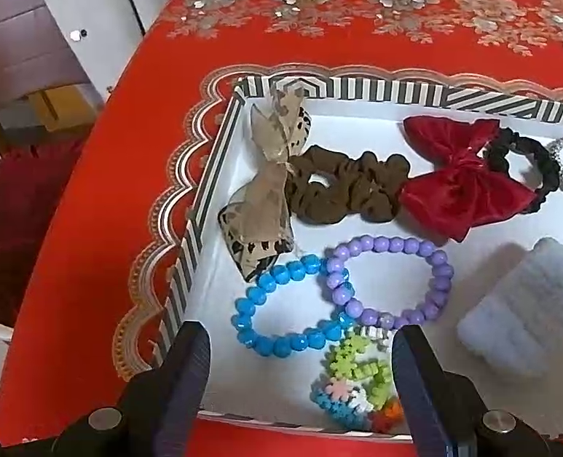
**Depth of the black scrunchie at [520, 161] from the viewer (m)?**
About 0.287m.

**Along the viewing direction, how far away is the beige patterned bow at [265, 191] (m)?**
About 0.247m.

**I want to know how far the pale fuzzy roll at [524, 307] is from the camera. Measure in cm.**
About 19.1cm.

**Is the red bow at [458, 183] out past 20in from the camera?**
No.

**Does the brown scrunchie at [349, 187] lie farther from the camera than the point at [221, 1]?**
No.

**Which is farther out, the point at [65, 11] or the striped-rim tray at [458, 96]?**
The point at [65, 11].

